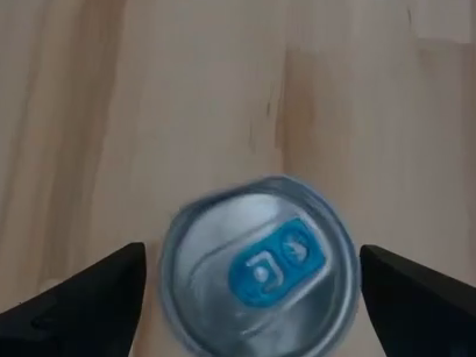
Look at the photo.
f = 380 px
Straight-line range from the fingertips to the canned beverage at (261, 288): 1.4 cm.
